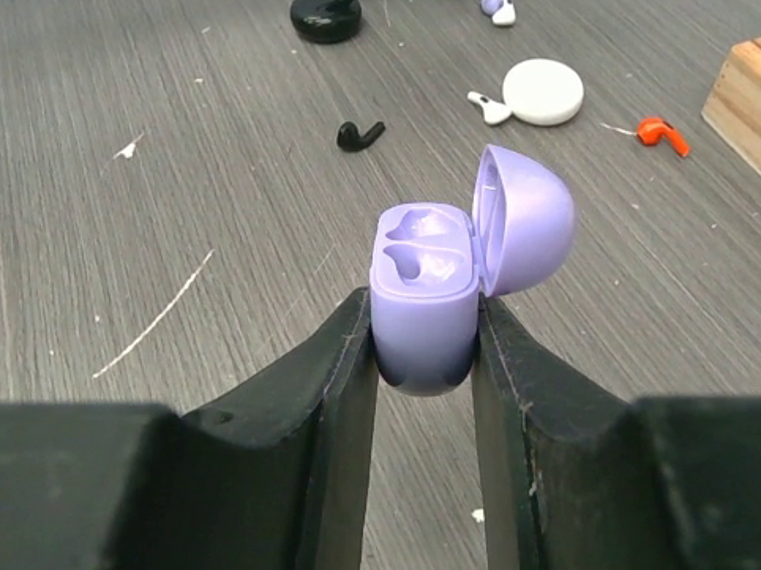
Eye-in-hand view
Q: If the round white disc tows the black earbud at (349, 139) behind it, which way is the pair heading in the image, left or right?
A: Right.
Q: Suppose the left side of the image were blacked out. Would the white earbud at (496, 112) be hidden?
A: No.
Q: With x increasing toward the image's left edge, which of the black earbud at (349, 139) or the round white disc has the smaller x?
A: The round white disc.
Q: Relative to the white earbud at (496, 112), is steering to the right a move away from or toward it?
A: Toward.
